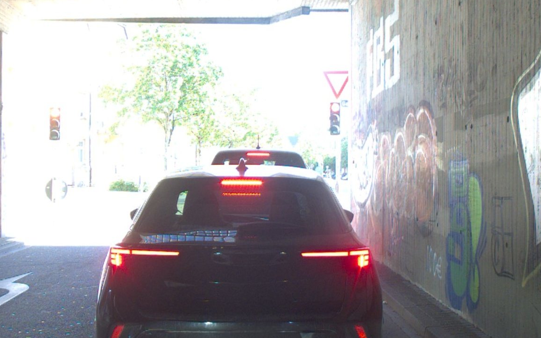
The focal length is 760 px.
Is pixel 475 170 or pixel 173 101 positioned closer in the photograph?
pixel 475 170

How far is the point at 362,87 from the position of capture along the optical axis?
14.5m

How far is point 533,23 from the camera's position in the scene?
589 centimetres

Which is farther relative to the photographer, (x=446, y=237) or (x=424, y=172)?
(x=424, y=172)

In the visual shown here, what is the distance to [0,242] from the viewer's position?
14350 millimetres

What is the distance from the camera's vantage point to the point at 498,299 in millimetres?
6649

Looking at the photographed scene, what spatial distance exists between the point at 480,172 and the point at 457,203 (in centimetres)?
88

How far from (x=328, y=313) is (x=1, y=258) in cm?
971

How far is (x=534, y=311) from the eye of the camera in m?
5.81

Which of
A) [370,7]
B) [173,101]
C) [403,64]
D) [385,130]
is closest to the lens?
[403,64]

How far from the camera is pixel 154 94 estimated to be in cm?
5501

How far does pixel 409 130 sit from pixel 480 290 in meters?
3.45

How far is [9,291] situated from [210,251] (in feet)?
19.6

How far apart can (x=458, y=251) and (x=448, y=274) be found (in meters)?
0.50

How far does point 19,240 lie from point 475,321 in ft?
34.7

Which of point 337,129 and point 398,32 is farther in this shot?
point 337,129

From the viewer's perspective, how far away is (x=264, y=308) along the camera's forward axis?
14.0 feet

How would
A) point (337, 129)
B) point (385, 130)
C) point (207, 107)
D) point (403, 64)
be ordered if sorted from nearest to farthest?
1. point (403, 64)
2. point (385, 130)
3. point (337, 129)
4. point (207, 107)

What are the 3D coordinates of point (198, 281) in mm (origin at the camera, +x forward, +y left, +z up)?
(4281, 407, -605)

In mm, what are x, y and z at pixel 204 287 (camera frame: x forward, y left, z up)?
(4246, 368, -632)

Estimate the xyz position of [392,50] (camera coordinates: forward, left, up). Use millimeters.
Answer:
(11442, -1847, 1709)

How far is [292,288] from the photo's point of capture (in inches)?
171

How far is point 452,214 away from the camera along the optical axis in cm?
816
